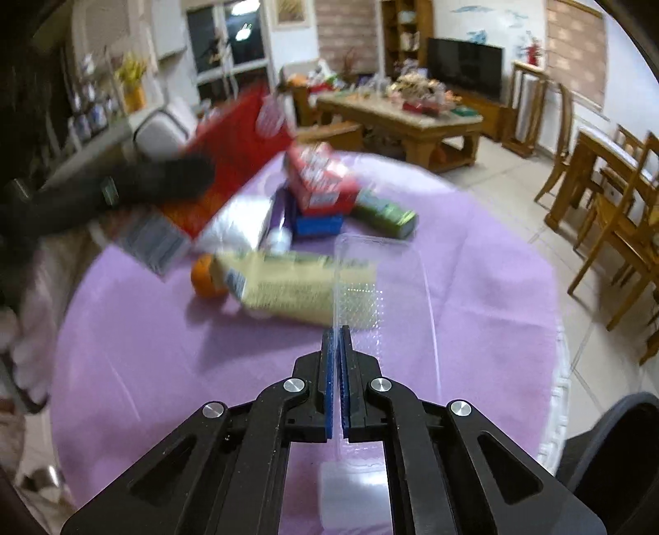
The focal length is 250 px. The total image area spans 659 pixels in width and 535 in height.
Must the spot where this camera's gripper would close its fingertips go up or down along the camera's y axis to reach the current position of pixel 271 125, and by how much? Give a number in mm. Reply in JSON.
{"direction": "up", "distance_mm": 98}

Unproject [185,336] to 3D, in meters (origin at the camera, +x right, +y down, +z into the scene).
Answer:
(-0.120, 0.049, 0.183)

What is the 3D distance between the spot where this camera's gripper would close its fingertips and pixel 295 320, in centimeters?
6.4

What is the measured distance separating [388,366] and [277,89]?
3552 millimetres

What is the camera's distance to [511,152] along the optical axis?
6.584ft

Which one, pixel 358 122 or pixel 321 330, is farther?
pixel 358 122

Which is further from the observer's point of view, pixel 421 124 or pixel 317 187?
pixel 421 124

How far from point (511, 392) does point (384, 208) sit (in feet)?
0.631

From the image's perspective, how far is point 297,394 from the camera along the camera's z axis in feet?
0.243

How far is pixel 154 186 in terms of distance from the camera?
2.60 inches

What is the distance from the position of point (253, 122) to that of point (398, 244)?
173 millimetres

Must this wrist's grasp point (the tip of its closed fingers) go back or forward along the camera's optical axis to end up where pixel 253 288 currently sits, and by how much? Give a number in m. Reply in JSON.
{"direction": "forward", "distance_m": 0.033}

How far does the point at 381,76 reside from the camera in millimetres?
3041

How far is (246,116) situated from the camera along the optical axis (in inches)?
3.23

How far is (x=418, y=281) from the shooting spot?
0.199 metres

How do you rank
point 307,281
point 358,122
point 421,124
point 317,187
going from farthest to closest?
point 358,122, point 421,124, point 317,187, point 307,281

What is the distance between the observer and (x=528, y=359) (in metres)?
0.135

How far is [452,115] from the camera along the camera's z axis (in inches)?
55.24

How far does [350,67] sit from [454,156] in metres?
2.462

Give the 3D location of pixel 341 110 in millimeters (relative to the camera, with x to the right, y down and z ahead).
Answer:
(87, -1361, 1769)

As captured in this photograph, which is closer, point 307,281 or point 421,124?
point 307,281

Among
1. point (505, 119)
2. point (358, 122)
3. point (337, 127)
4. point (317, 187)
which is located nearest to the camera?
point (317, 187)

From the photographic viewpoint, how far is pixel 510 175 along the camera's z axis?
1680 mm

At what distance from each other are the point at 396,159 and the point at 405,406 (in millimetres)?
1863

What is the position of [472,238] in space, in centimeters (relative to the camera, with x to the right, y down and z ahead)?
(13.7, -3.7, 21.9)

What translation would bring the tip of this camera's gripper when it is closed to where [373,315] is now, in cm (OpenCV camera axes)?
(2.9, -0.8, 5.2)

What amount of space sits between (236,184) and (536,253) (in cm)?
26.6
